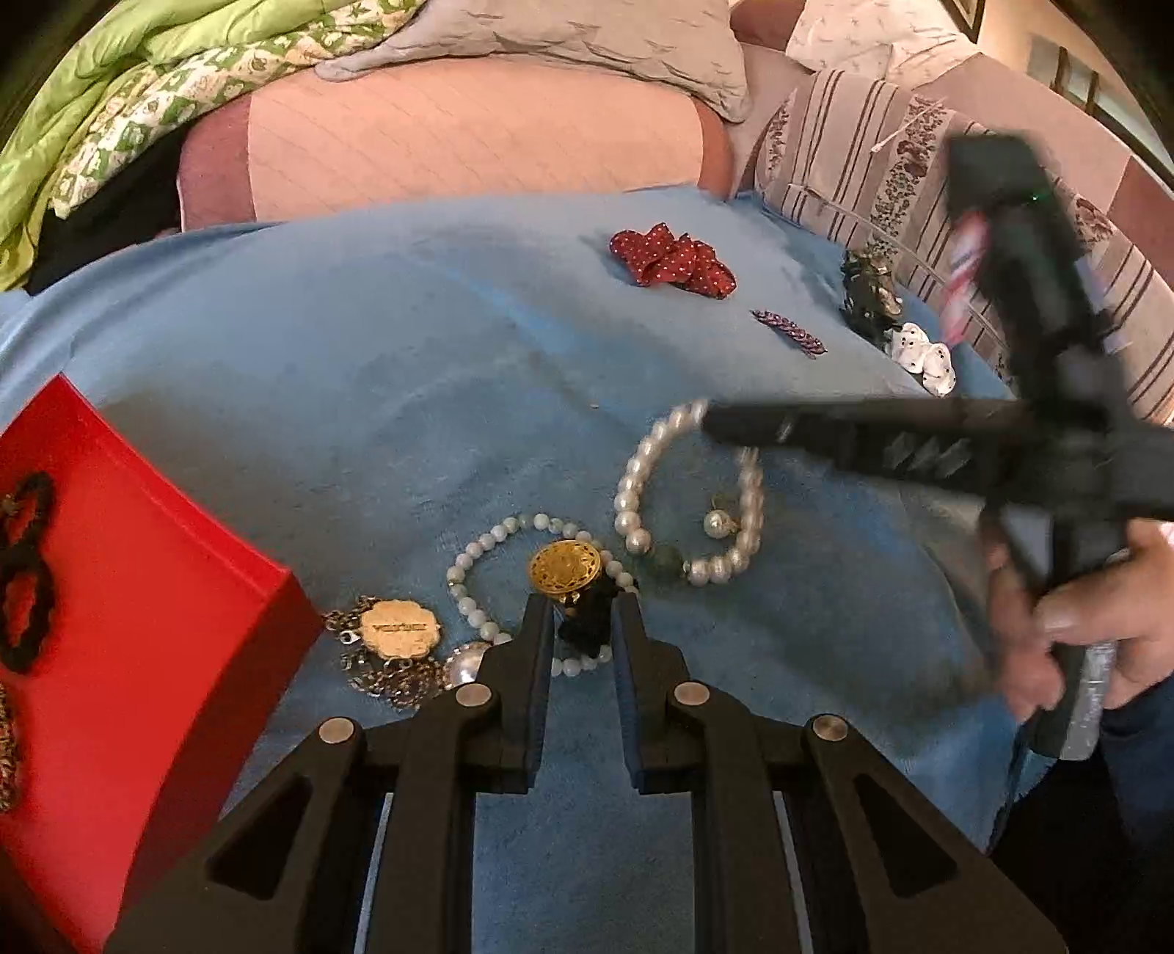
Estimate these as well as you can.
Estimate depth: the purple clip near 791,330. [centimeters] Close to 31.2 centimeters.
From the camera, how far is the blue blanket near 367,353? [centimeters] Close to 20.8 centimeters.
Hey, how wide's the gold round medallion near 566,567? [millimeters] About 24 millimeters.
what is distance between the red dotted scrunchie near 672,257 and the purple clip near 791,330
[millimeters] About 109 millimeters.
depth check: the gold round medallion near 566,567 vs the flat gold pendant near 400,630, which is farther The gold round medallion lies farther out.
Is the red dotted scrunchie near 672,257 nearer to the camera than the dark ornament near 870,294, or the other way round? Looks like the red dotted scrunchie.
